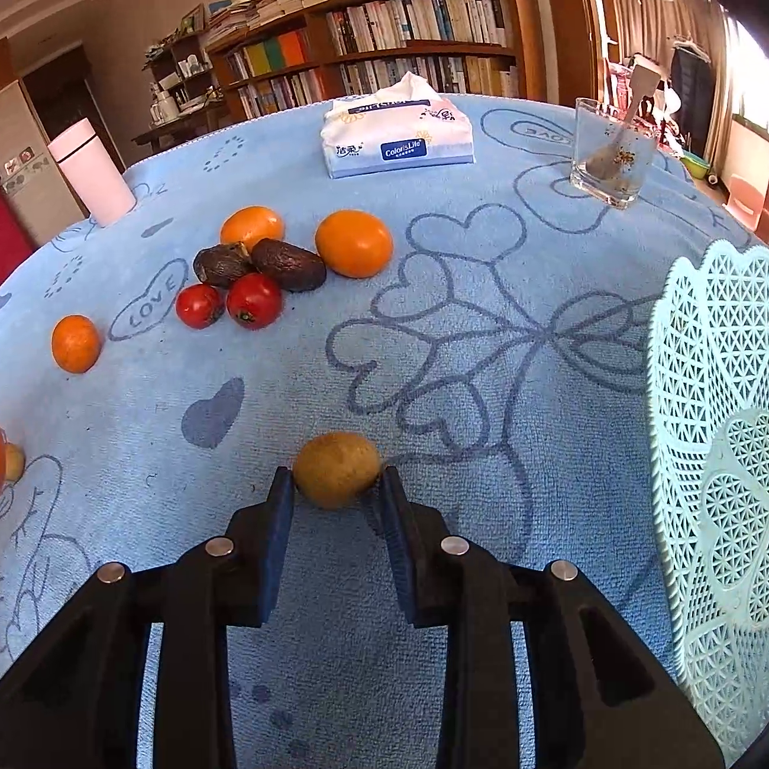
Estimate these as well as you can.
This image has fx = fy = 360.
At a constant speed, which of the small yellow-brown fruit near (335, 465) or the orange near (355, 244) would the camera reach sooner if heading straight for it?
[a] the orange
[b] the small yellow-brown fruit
[b] the small yellow-brown fruit
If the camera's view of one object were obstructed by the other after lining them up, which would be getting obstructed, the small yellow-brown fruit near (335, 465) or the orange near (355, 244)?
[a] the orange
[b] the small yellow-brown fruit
[a] the orange
